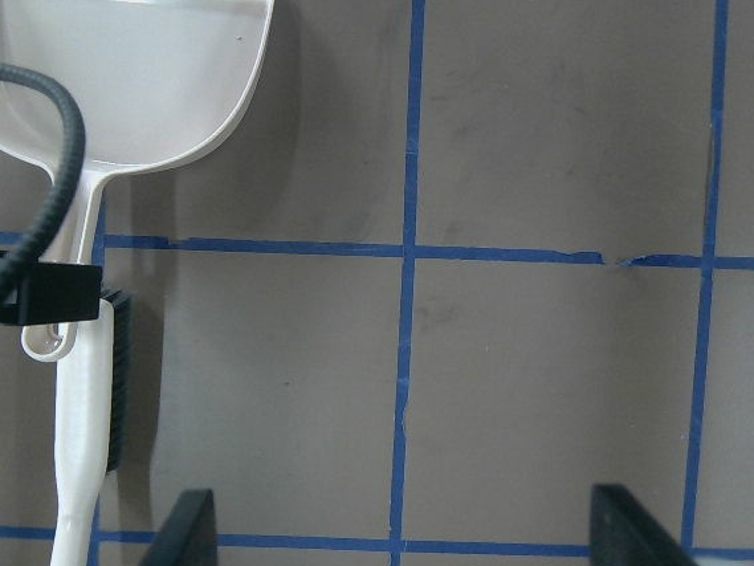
Is the brush handle near (x=84, y=371) sitting left or right of the fingertips?
Answer: Easy: left.
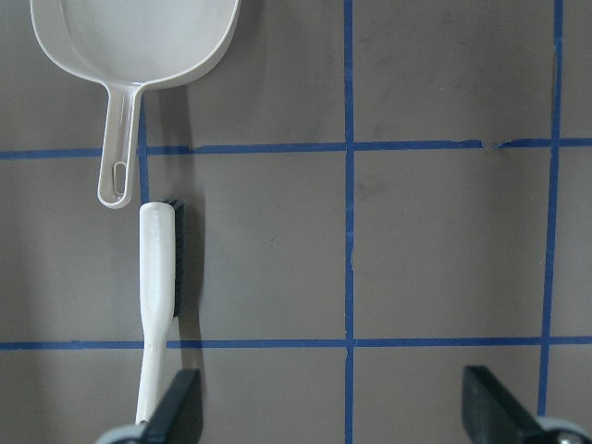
Is the brush handle near (x=157, y=215) sitting left or right of the fingertips?
Answer: Easy: left.
